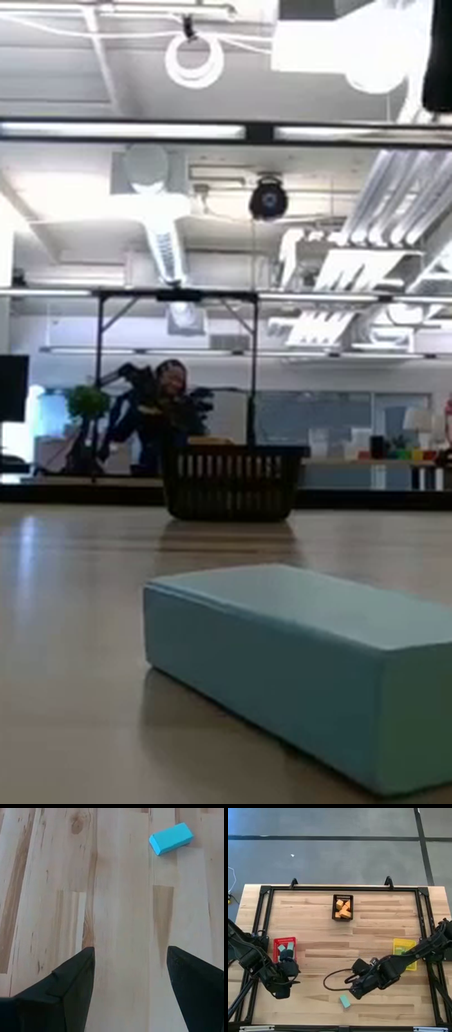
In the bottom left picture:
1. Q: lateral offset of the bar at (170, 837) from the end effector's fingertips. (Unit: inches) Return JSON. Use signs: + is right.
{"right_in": 3}
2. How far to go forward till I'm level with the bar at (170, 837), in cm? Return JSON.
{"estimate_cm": 23}
